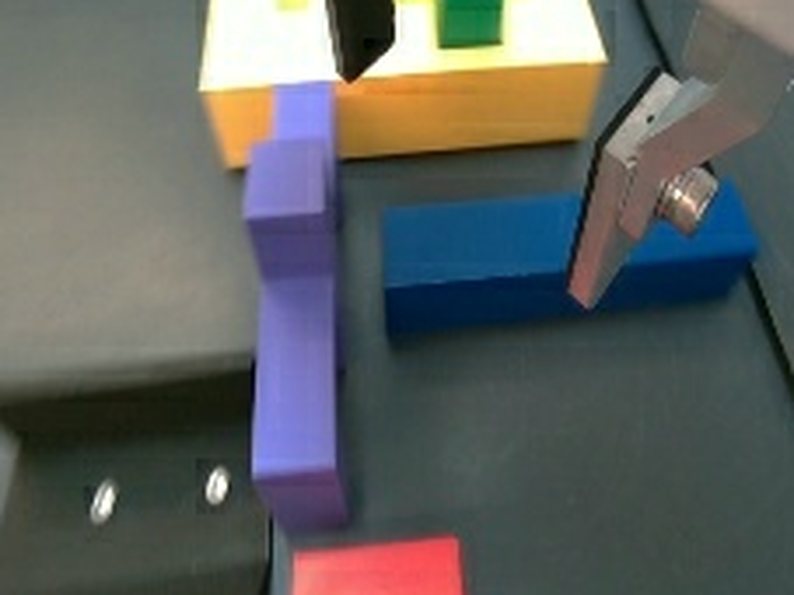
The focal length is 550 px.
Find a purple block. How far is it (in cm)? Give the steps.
Pixel: (295, 474)
Edge pixels: (256, 405), (333, 401)
Size in the image = sqrt((333 - 256)^2 + (405 - 401)^2) = 77 px
Real size ≈ 2.9 cm
Distance from the camera = focal length * real size / size in the image = 550 * 2.9 / 77 = 20.7 cm
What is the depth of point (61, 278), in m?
0.305
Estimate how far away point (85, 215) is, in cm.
32.4
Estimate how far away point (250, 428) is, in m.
0.265
